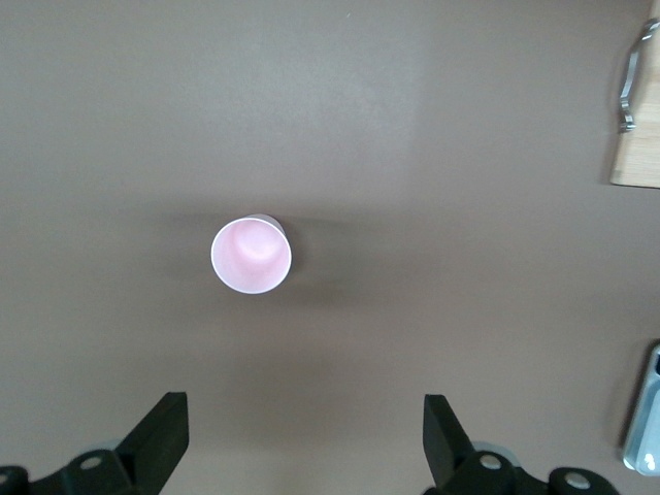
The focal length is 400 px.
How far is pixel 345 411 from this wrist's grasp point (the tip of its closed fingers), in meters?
0.396

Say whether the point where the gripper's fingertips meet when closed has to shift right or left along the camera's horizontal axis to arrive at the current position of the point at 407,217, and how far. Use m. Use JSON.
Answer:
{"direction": "right", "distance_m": 0.098}

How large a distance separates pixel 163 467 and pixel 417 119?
409mm

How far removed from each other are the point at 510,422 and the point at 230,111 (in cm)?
54.5

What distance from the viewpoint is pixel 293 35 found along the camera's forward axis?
41.1cm

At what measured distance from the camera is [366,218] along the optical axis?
0.466 meters

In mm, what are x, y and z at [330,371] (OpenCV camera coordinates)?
(-3, 154, 513)

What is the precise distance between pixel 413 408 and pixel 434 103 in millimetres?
388

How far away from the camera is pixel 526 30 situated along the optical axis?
16.83 inches

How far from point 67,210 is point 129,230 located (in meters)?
0.068

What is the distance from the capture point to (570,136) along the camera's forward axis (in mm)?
461

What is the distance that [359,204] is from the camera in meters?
0.462

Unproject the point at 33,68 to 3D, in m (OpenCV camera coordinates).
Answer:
(-0.302, -0.185, 0.399)

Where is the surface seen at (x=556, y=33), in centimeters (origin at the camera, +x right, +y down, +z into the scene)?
(24.3, -23.8, 43.0)

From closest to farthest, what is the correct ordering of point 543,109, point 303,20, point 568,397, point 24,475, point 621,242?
point 24,475
point 303,20
point 543,109
point 621,242
point 568,397

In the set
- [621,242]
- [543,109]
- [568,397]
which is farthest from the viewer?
[568,397]

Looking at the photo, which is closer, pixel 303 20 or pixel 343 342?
pixel 303 20

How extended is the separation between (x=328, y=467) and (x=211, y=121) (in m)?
0.473

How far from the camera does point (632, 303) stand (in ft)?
1.719

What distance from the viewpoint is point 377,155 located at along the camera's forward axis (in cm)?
44.9

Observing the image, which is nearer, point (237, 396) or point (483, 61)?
point (483, 61)

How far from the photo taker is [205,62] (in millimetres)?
410

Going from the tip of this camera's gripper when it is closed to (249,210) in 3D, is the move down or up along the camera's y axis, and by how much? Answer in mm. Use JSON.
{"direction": "up", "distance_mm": 109}

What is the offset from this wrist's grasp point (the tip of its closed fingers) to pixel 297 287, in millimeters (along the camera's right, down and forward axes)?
(-33, -20, 317)

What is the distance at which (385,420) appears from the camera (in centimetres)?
53.8

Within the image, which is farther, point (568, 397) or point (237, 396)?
point (568, 397)

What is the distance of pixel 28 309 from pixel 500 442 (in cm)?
63.6
